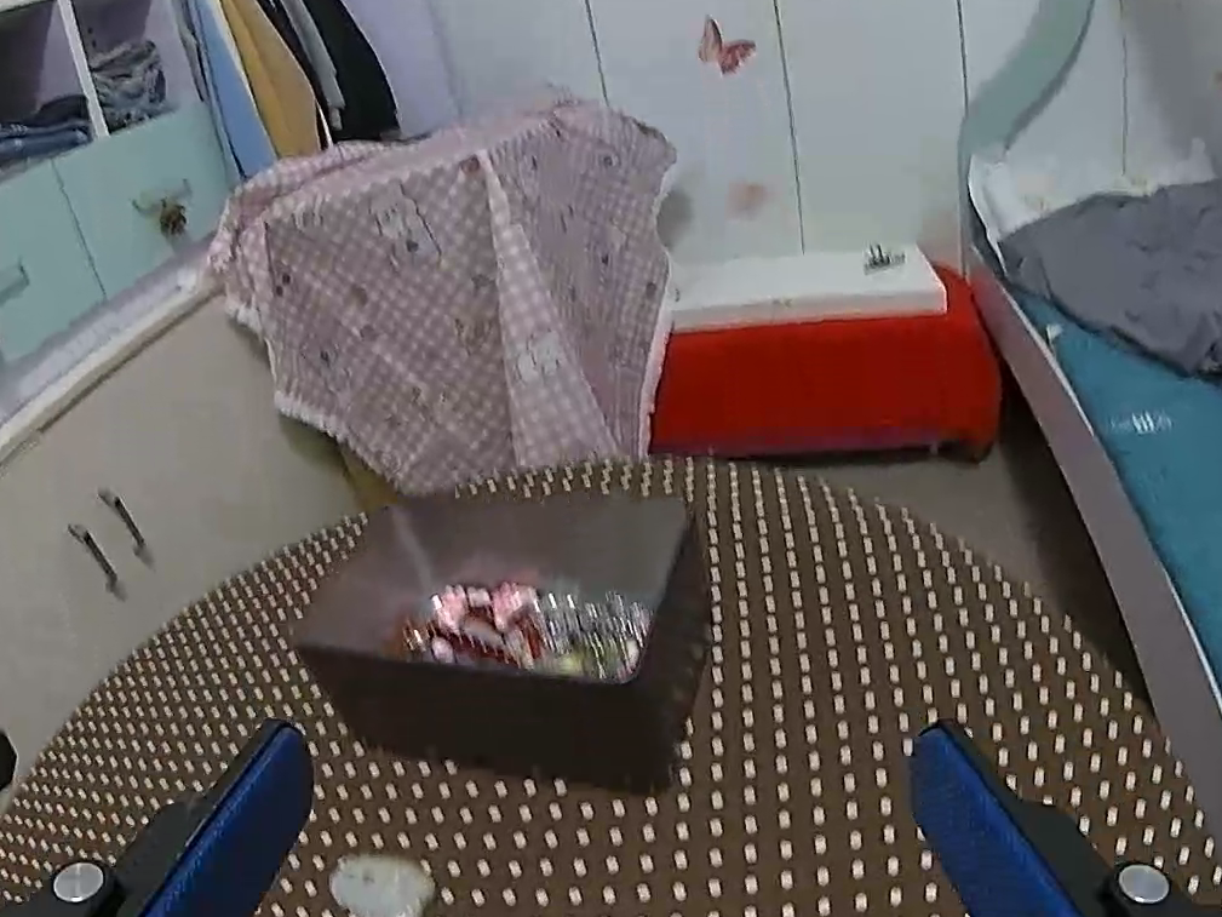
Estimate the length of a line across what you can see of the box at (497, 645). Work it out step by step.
True size ≈ 11.2 cm
Endpoints: (480, 767), (519, 497)
Size in pixels = sqrt((519 - 480)^2 + (767 - 497)^2) = 273 px
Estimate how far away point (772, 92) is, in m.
1.378
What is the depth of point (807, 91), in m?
1.360
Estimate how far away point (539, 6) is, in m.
1.332
